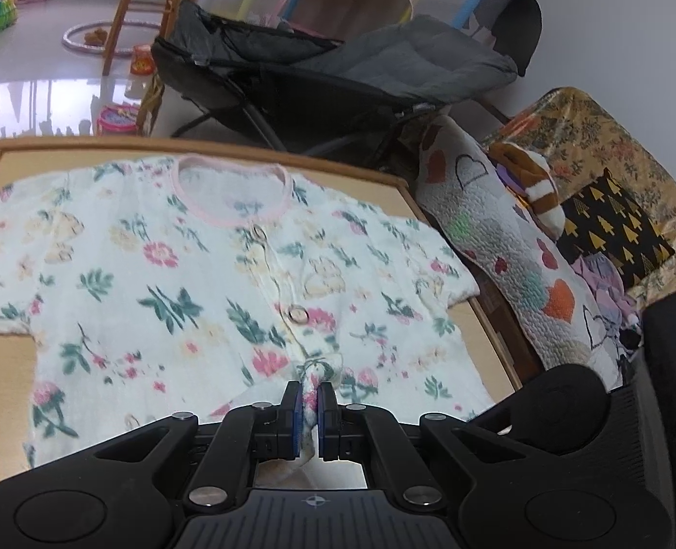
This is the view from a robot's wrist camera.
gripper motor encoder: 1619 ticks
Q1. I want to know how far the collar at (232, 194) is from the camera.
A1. 30.8 centimetres.

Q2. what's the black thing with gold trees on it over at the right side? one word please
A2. cushion

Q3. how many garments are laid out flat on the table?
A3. there's one garment laid out on the table.

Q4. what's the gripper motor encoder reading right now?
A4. the gripper motor encoder reads 1619 ticks.

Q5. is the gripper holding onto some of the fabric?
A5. yes, it is

